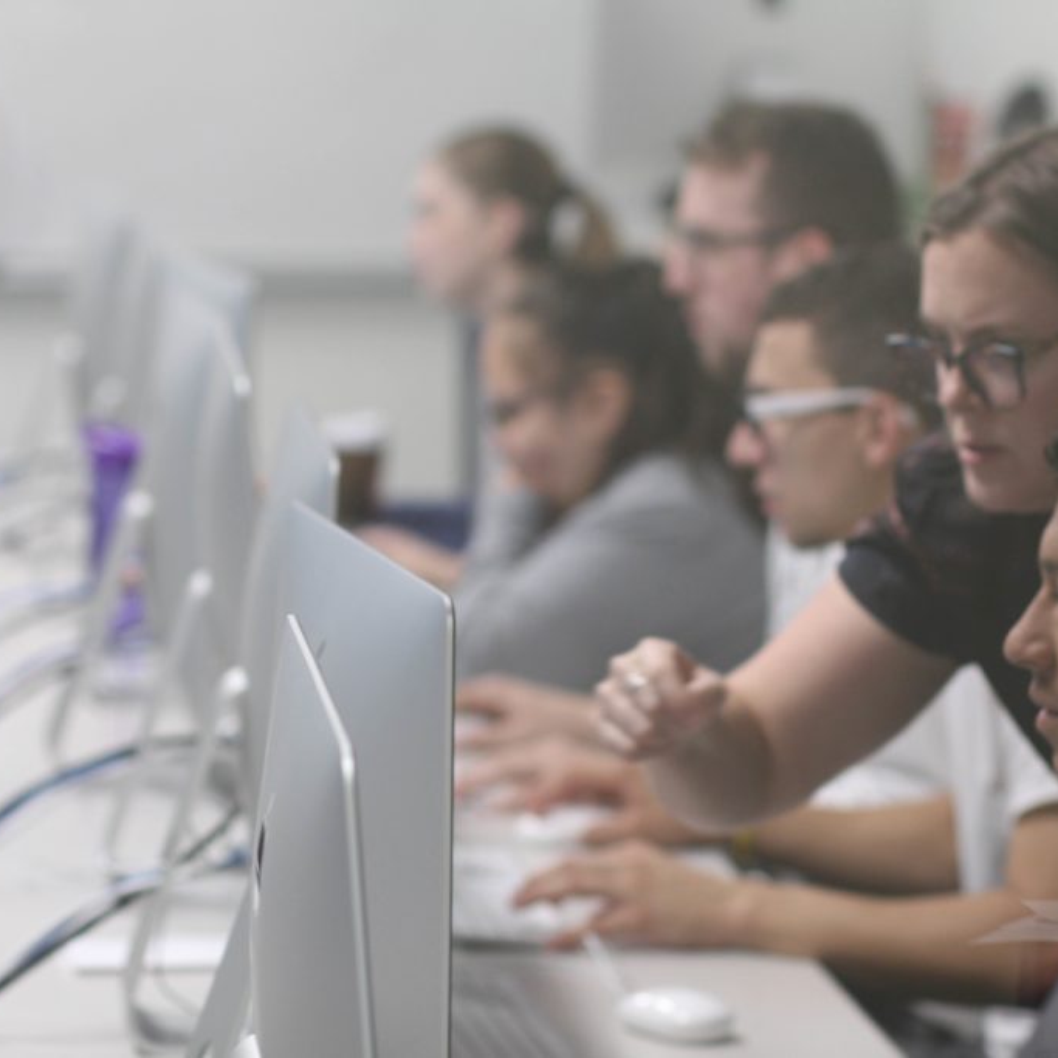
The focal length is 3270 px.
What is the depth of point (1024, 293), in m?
2.350
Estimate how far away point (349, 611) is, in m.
1.956
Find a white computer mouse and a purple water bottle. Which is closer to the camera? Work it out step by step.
White computer mouse: at (677, 1015), depth ≈ 247.7 cm
Purple water bottle: at (109, 504), depth ≈ 362.4 cm
Comparison: 247.7 < 362.4
Closer: white computer mouse
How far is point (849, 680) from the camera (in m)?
2.460
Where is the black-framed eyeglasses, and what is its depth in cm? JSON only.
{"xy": [992, 357], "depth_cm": 236.4}
